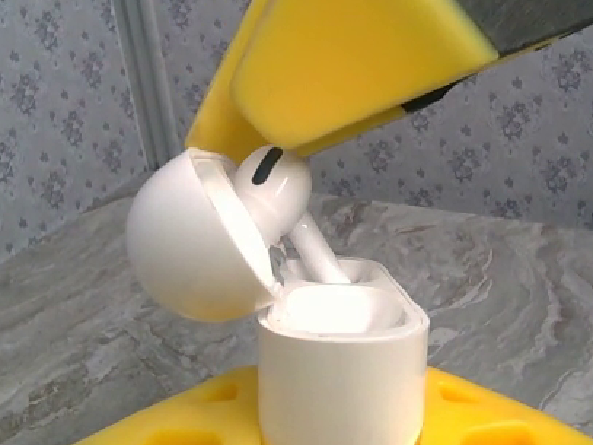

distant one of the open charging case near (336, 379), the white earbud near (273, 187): The white earbud
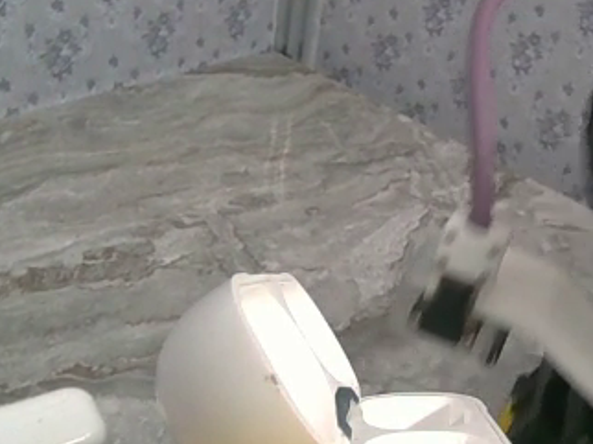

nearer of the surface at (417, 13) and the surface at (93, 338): The surface at (93, 338)
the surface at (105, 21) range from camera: 75.8cm
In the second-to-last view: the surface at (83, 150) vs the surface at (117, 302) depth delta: 21.1cm
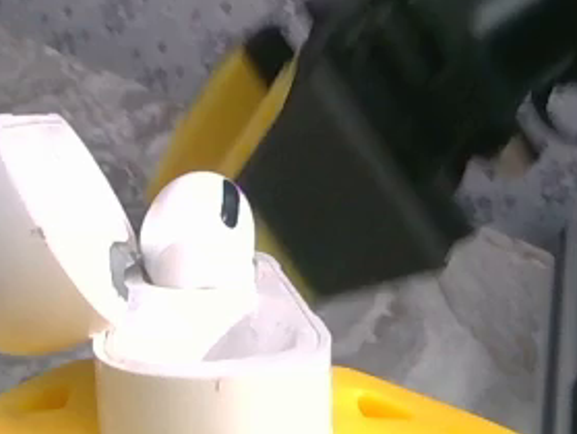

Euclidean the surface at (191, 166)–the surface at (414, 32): 10.2cm
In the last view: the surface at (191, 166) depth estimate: 27.3cm
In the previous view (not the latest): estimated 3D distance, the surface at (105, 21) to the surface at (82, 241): 29.5cm
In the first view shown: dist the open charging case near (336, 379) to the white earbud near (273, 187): 4.1cm
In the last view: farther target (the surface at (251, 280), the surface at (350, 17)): The surface at (350, 17)
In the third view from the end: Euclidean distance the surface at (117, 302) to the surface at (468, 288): 35.1cm
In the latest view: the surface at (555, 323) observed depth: 63.6cm
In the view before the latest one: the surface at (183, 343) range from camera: 7.0cm
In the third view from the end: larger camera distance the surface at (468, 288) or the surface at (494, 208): The surface at (494, 208)
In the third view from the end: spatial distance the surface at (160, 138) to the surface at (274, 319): 88.1cm
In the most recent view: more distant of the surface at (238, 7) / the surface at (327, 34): The surface at (238, 7)
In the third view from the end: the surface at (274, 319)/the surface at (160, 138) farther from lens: The surface at (160, 138)
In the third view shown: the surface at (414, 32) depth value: 19.9cm
